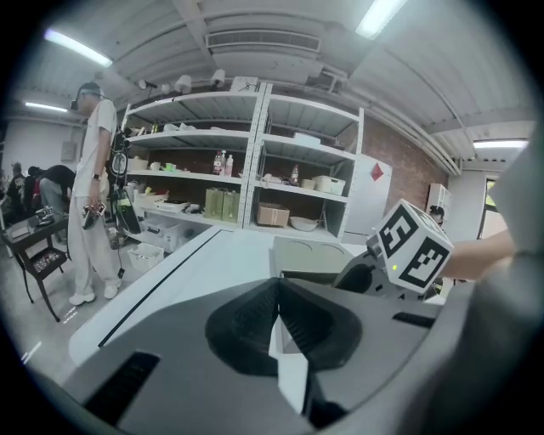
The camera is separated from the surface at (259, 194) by 5.7ft.
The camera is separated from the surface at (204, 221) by 3.8ft.
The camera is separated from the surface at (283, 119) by 4.5ft.
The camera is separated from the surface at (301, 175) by 5.6ft.
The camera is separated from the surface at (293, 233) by 4.0ft.
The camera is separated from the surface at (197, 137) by 3.6ft.
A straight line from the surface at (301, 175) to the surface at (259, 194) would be 2.1ft long.
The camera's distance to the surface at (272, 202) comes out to 5.9ft.
